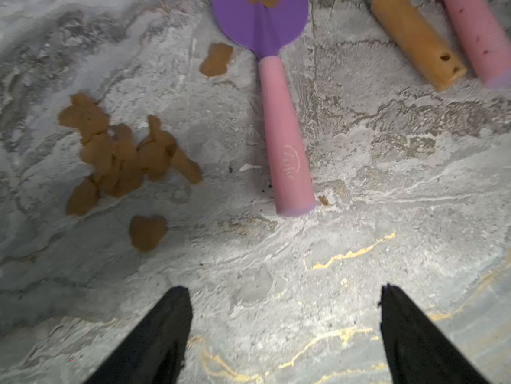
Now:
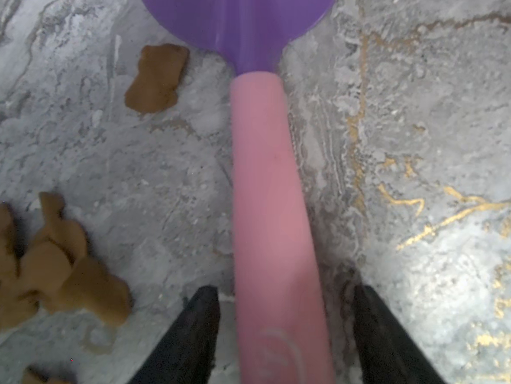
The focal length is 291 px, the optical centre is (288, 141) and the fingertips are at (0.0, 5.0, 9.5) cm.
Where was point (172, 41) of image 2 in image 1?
[225, 42]
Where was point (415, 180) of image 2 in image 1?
[338, 107]
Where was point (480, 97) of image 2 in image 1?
[362, 73]
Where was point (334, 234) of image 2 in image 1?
[304, 132]
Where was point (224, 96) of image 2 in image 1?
[251, 70]
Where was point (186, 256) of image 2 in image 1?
[231, 147]
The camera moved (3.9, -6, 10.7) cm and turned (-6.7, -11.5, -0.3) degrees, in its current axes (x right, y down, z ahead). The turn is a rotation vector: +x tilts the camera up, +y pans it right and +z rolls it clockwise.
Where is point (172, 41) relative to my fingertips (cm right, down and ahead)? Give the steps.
In image 1: (225, 42)
Lens distortion: small
Without the rotation = (225, 42) rotated by (6.7, 11.5, 0.3) degrees = (283, 5)
Shift in x = 283 - 172 = 111 px
Pixels from centre = 283 - 288 = -5 px
Depth = (focal length * move right - pixels from centre * move ahead) / shift = (291 * 3.9 - (-5) * 10.7) / 111 = (1134.9 - (-53.5)) / 111 = 1188.4 / 111 = 10.7 cm
Right of the camera ≈ -4.2 cm
Down from the camera ≈ -3.4 cm
Offset = (right, down, depth) - fingertips = (-4.2, -3.4, 10.7) - (0.0, 5.0, 9.5) = (-4.2, -8.4, 1.2) cm
Would the fingertips close on that exact spot? no
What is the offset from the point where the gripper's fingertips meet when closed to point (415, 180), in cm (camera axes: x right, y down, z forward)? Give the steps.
In image 1: (338, 107)
Lens distortion: small
Without the rotation = (338, 107) rotated by (6.7, 11.5, 0.3) degrees = (403, 69)
Shift in y = 69 - 180 = -111 px
Pixels from centre = 69 - 141 = -72 px
Depth = (focal length * move down - pixels from centre * move ahead) / shift = (291 * (-6) - (-72) * 10.7) / (-111) = (-1746 - (-770.4)) / (-111) = -975.6 / (-111) = 8.8 cm
Right of the camera = (x - centre x) * depth / focal length = (415 - 288) * 8.8 / 291 = 3.8 cm
Down from the camera = (y - centre y) * depth / focal length = (180 - 141) * 8.8 / 291 = 1.2 cm
Offset = (right, down, depth) - fingertips = (3.8, 1.2, 8.8) - (0.0, 5.0, 9.5) = (3.8, -3.8, -0.7) cm
Would the fingertips close on that exact spot? no
